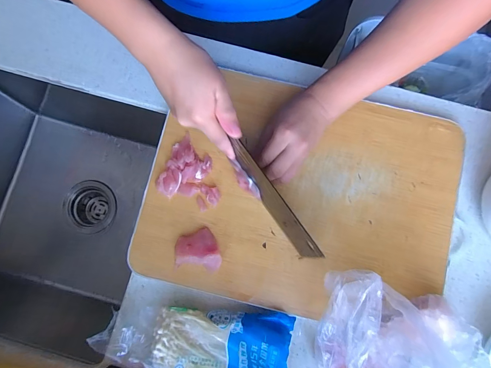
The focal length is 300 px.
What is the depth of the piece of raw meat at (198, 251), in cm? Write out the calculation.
Edges: (174, 250), (219, 250)
Actual size ≈ 5.6 cm
Size in pixels = 219 − 174 = 45 px
Distance = focal length × actual size / size in pixels = 300 × 5.6 / 45 = 37.3 cm
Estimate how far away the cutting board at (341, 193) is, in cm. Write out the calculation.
Edges: (152, 163), (452, 230)
Actual size ≈ 39.5 cm
Size in pixels = √((452 − 152)² + (230 − 163)²) = 307 px
Distance = focal length × actual size / size in pixels = 300 × 39.5 / 307 = 38.6 cm
